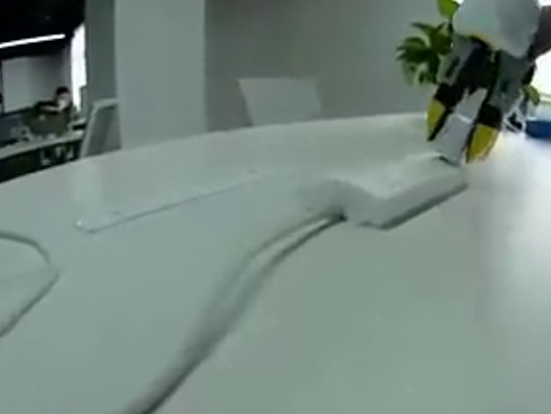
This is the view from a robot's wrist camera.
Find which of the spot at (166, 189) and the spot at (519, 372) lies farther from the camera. The spot at (166, 189)
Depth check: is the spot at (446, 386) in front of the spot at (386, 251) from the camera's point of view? Yes
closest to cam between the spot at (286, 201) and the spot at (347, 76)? The spot at (286, 201)
